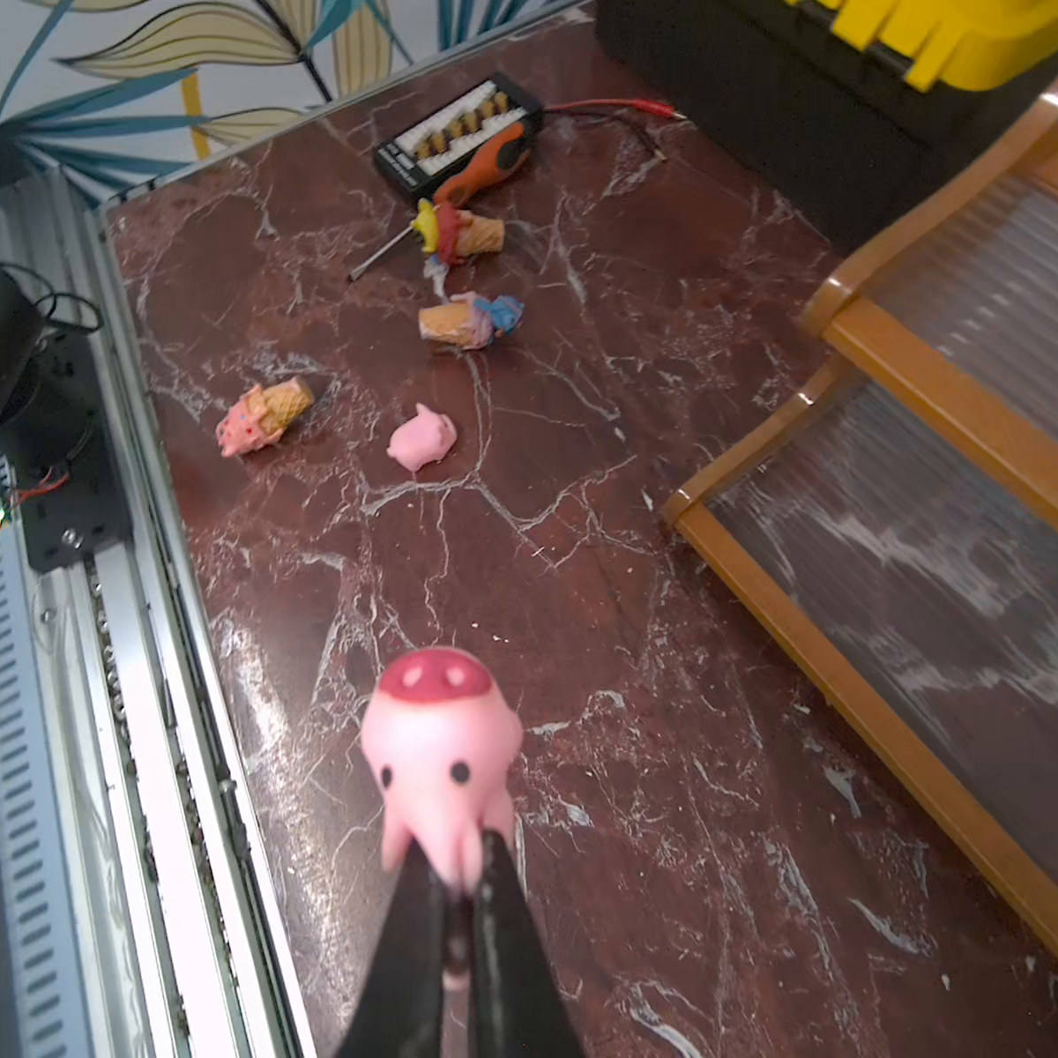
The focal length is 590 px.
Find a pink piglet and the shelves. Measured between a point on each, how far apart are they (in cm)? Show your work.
Pink piglet: at (441, 743), depth ≈ 8.3 cm
Shelves: at (1049, 485), depth ≈ 20.6 cm
Offset in the image plane ≈ 21.3 cm
Depth offset = 20.6 - 8.3 = 12.3 cm
Distance = √(offset in the image plane² + depth offset²) = √(21.3² + 12.3²) = 24.6 cm
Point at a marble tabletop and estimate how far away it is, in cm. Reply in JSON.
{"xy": [627, 412], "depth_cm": 42.0}
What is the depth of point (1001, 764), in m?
0.314
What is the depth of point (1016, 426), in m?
0.213
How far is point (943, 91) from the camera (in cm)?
32.4
